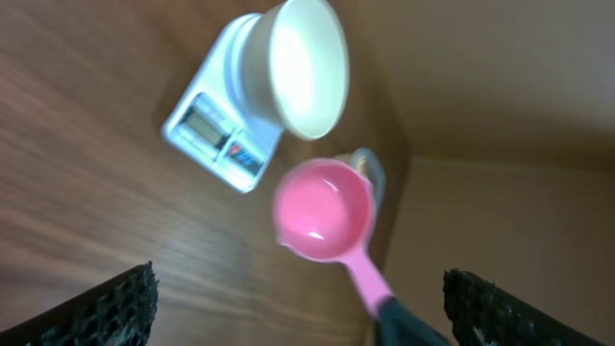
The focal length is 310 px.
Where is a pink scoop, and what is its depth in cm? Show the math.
Location: (323, 203)
Endpoints: (320, 260), (371, 194)
Size in the image = sqrt((371 - 320)^2 + (260 - 194)^2) = 83 px
True size: about 6.5 cm
Distance = focal length * true size / size in the image = 310 * 6.5 / 83 = 24.3 cm
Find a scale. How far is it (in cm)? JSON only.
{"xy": [214, 128], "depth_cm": 36.3}
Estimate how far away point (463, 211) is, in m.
0.977
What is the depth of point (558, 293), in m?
0.776
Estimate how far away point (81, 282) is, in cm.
28.0
